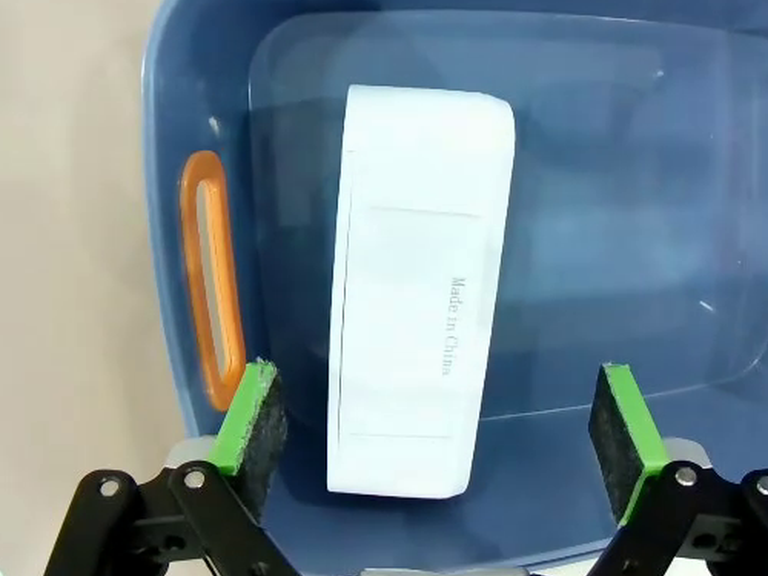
<question>width of the clock? (Unit: inches) No need to be exact. Number only.</question>
<answer>2</answer>
<question>I want to know how far the clock is from the camera. (Unit: inches) No need to be exact. Number only.</question>
<answer>6</answer>
